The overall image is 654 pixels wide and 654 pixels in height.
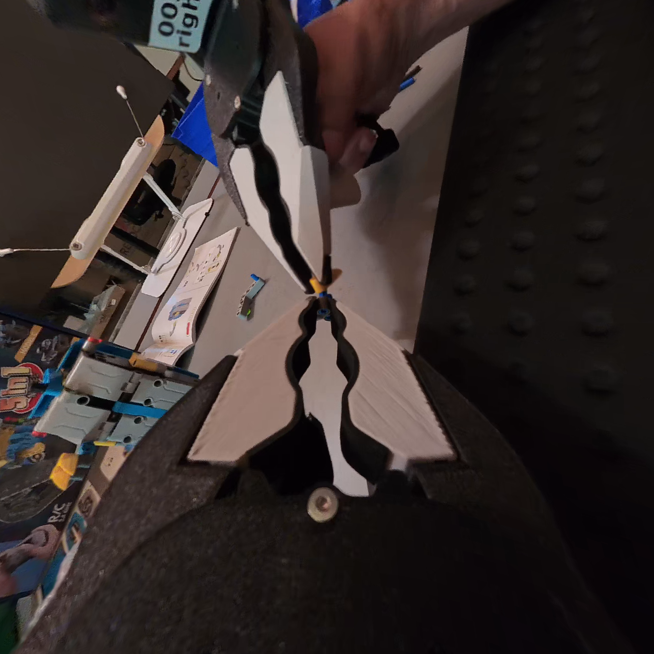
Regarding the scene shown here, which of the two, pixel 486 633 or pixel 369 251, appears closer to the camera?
pixel 486 633

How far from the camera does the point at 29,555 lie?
0.345 meters

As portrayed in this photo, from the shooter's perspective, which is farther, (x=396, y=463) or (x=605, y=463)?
(x=605, y=463)

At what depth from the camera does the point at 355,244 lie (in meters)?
0.236

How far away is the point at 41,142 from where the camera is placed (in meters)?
0.389

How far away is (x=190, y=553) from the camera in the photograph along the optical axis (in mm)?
45

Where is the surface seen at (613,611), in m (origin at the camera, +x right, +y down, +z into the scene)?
(0.080, 0.079, 0.076)

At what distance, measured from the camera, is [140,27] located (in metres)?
0.138

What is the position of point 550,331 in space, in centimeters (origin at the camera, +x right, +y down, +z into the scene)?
(9.0, 0.2, 11.1)

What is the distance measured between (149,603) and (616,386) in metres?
0.137

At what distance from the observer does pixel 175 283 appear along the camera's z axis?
493mm

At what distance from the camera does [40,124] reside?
38.9 cm

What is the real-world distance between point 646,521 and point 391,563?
9.0 centimetres

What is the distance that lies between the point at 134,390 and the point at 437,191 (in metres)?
0.278

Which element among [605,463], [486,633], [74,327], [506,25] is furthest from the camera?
[74,327]

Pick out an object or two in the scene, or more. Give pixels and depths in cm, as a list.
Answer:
- blue pin [323,311]: 13.9 cm

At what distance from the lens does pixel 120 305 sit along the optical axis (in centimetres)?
341.3

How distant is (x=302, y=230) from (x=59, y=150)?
0.501m
